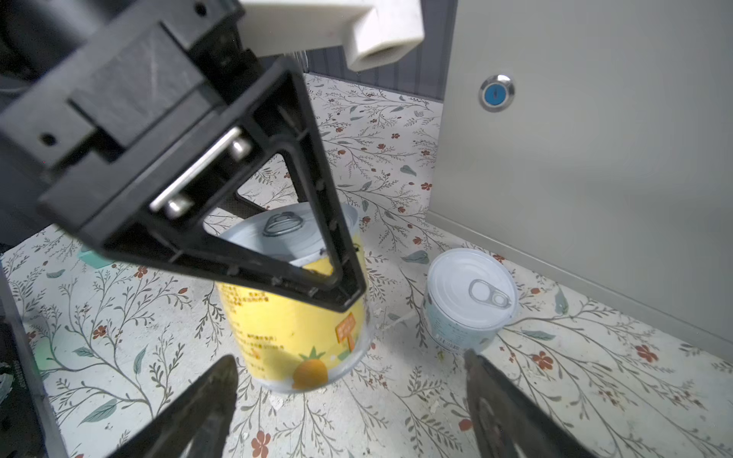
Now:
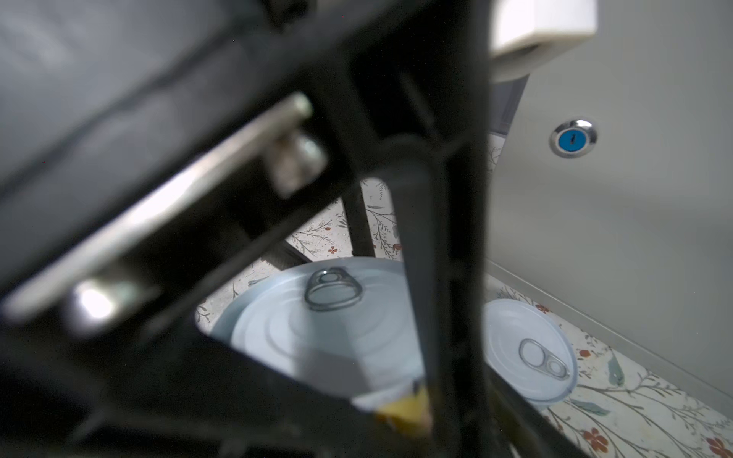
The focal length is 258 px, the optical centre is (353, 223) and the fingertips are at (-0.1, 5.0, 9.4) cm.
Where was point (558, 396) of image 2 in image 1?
[500, 322]
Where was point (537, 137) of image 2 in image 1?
[468, 95]
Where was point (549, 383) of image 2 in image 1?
[493, 313]
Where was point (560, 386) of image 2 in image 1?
[502, 314]
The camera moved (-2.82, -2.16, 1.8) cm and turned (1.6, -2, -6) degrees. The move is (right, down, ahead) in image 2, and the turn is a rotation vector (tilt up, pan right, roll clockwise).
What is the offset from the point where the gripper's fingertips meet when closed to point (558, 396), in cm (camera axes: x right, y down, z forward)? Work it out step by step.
In image 1: (500, 322)
Lens distortion: small
Corrected for the turn = (500, 322) rotated by (-1.6, 2, 6) degrees = (502, 348)
Disparity in x = 502 − 558 = -56 px
Pixels from centre = 502 − 353 = 149 px
Depth = (focal length × move right − pixels from centre × move ahead) ÷ disparity = (258 × (-2.82) − 149 × 1.8) ÷ (-56) = (-727.56 − 268.2) ÷ (-56) = -995.76 ÷ (-56) = 17.8 cm
Right of the camera ≈ 14.3 cm
Down from the camera ≈ 11.2 cm
Offset = (right, down, depth) − fingertips = (14.3, 11.2, 17.8) − (-0.1, 5.0, 9.4) = (14.4, 6.2, 8.4) cm
Would the fingertips close on that exact spot? no
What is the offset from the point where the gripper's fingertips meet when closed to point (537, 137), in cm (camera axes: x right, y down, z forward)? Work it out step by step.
In image 1: (468, 95)
Lens distortion: small
Corrected for the turn = (468, 95) rotated by (-1.6, 2, 6) degrees = (490, 115)
Disparity in x = 490 − 537 = -47 px
Pixels from centre = 490 − 353 = 137 px
Depth = (focal length × move right − pixels from centre × move ahead) ÷ disparity = (258 × (-2.82) − 137 × 1.8) ÷ (-47) = (-727.56 − 246.6) ÷ (-47) = -974.16 ÷ (-47) = 20.7 cm
Right of the camera ≈ 14.9 cm
Down from the camera ≈ -6.5 cm
Offset = (right, down, depth) − fingertips = (14.9, -6.5, 20.7) − (-0.1, 5.0, 9.4) = (15.0, -11.5, 11.3) cm
Would the fingertips close on that exact spot? no
